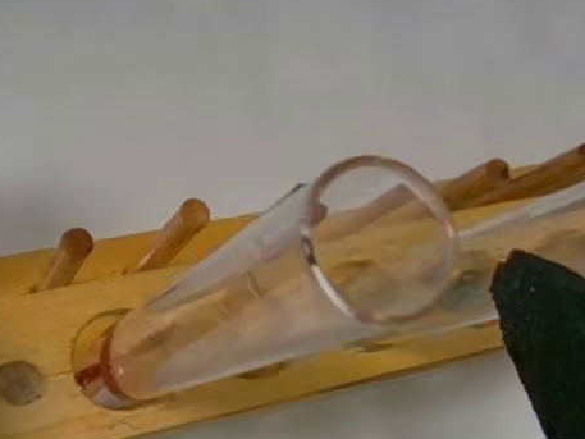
Give the depth of pixel [248, 136] relative to the camera. Answer: ~11.9 inches
Pixel [480, 392] is how far from the camera? Answer: ~12.2 inches
Which is closest to the camera between pixel [287, 82] and pixel [42, 145]? Answer: Pixel [42, 145]
depth of pixel [182, 396] Answer: ~6.9 inches
Give me the depth of pixel [410, 88]. Answer: ~13.3 inches
What depth would a depth sensor at the camera report for pixel [475, 393]? Answer: ~12.1 inches
distance from pixel [42, 145] to pixel [475, 393]? Answer: ~6.9 inches
Give the 3D distance separating pixel [410, 88] and pixel [182, 396]. Answer: ~7.7 inches
